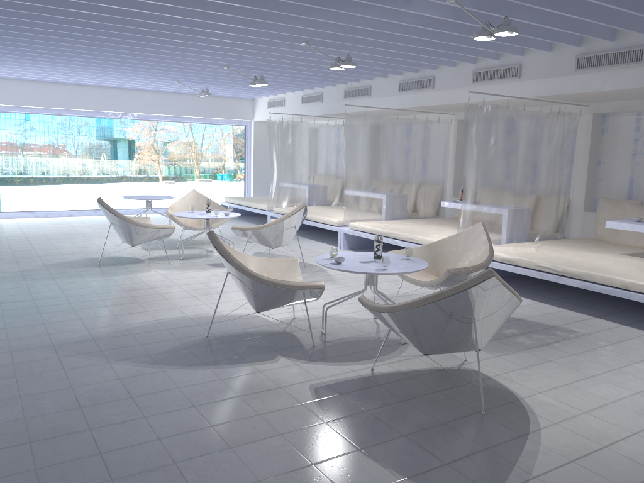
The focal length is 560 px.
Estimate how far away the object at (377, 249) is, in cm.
408.3
